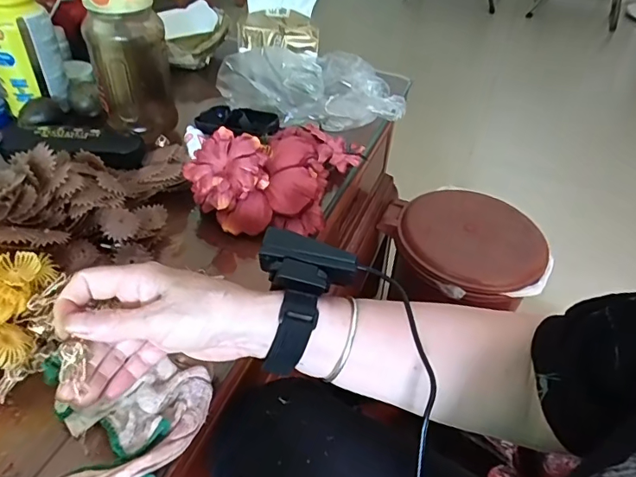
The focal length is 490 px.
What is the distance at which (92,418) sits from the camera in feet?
1.13

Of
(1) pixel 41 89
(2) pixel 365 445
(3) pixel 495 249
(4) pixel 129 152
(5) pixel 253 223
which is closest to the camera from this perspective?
(2) pixel 365 445

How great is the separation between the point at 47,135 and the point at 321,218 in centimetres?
32.8

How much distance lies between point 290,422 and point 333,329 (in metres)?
0.12

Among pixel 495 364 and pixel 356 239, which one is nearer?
pixel 495 364

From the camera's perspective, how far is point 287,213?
1.643 feet

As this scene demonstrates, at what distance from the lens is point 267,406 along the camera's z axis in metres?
0.41

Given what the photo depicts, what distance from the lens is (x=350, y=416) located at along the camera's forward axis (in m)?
0.41

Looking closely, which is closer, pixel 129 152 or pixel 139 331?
pixel 139 331

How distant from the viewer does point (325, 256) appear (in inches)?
13.44

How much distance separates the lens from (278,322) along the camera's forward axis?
0.32 metres

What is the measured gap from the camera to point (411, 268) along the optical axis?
0.83m

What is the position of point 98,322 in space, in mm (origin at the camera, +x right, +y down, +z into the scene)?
(-143, 55, 317)

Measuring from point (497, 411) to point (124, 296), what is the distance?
0.871 ft

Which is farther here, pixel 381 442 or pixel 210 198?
pixel 210 198

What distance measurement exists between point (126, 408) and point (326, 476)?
0.16 m

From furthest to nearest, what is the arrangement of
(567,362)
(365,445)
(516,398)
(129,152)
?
(129,152), (365,445), (516,398), (567,362)

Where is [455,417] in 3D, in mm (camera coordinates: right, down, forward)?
(97, 126, 342)

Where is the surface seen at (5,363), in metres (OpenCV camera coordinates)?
(-0.220, 0.088, 0.344)

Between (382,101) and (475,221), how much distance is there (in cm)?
32.6

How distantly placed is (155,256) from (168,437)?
194 mm

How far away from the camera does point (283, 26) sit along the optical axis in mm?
738

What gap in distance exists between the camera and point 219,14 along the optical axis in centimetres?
80.2
